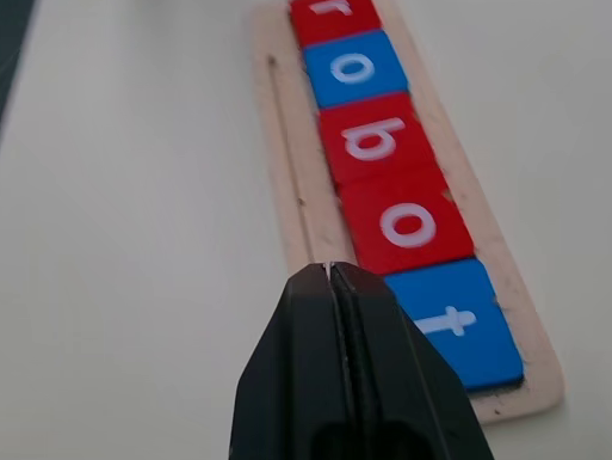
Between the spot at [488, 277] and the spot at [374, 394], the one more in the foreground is the spot at [374, 394].
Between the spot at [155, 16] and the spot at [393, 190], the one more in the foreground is the spot at [393, 190].
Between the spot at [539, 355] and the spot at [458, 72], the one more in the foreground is the spot at [539, 355].
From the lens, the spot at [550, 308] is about 0.125 m away.
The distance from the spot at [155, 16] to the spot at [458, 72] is 0.131 m.
